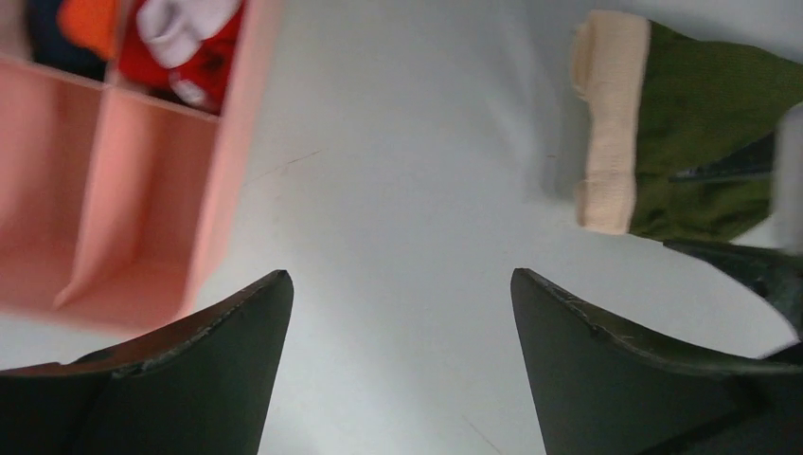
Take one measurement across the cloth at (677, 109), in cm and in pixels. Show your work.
Physical size ~ 14.4 cm
Opposite edges: (644, 236), (696, 41)
Size in pixels = sqrt((696 - 644)**2 + (236 - 41)**2) = 202 px
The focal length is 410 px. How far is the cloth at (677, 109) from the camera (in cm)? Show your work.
Distance = focal length * physical size / size in pixels = 410 * 14.4 / 202 = 29.2 cm
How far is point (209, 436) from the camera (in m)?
0.09
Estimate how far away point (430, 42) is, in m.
0.28
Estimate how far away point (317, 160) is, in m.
0.28
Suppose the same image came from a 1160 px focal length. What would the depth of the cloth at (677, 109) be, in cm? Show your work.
Distance = focal length * physical size / size in pixels = 1160 * 14.4 / 202 = 82.7 cm
